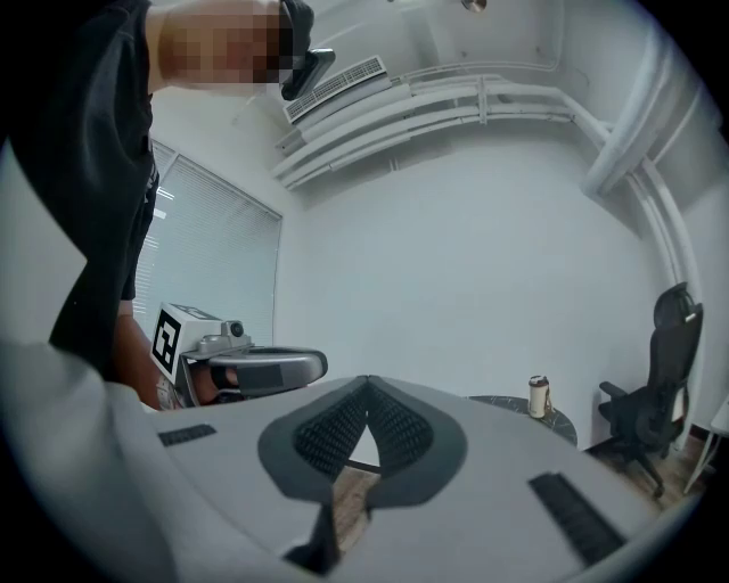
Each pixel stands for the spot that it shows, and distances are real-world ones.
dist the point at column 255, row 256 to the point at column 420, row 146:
6 feet
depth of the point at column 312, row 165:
5 feet
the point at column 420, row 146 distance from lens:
4 feet
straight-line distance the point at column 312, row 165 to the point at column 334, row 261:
3 feet
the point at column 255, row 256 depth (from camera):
4 feet
